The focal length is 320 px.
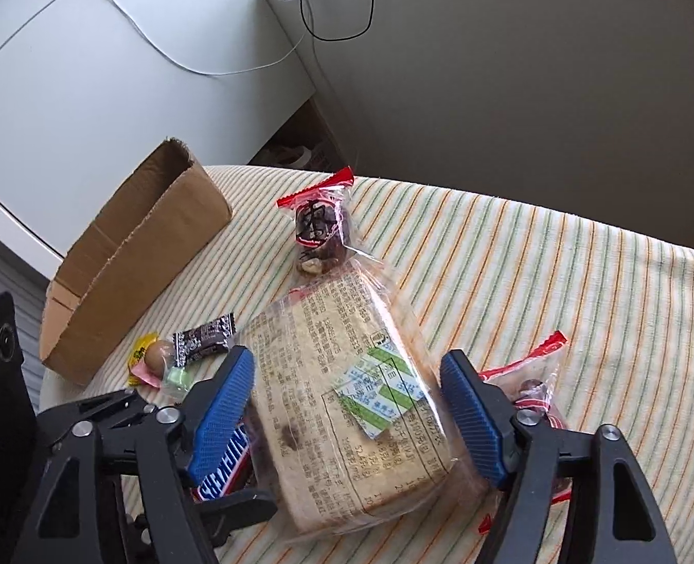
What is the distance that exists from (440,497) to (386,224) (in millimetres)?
158

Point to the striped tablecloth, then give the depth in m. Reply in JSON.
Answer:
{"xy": [574, 306], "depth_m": 0.127}

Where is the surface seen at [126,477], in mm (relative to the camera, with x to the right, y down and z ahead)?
(-172, 156, 167)

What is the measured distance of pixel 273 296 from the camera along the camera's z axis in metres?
0.204

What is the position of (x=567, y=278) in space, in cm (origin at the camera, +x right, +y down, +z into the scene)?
(11.3, -0.1, 13.5)

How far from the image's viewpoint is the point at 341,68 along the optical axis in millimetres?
549

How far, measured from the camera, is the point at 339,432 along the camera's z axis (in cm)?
10.8

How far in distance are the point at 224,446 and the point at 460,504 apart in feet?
0.331

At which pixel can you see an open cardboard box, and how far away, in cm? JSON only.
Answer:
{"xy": [137, 275], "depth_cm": 22.5}

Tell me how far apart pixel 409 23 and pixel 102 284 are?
22.21 inches

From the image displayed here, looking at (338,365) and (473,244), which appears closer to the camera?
(338,365)

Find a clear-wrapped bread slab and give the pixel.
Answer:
(342,404)

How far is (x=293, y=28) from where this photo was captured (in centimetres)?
49.8

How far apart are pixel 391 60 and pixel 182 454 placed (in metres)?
0.626

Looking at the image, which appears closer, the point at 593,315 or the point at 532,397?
the point at 532,397

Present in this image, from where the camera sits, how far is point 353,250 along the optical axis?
0.179 meters

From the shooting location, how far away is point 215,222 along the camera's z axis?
255 mm

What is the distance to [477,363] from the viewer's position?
13.6cm

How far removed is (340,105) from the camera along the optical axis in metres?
0.648
